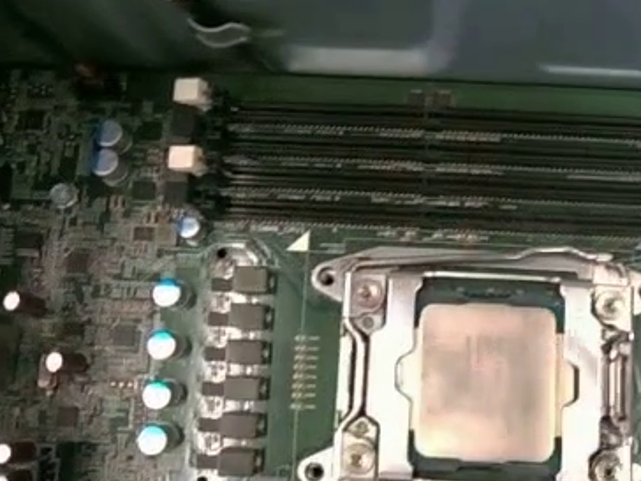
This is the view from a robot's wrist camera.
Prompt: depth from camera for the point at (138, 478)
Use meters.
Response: 0.203 m

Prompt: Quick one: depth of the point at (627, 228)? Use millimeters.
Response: 196 mm

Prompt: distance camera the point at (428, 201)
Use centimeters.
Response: 20.7 cm

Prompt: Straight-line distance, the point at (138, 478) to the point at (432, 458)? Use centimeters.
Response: 8.4 cm

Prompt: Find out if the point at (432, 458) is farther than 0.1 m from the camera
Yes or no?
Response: Yes

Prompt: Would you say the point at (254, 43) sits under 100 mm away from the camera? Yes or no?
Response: No

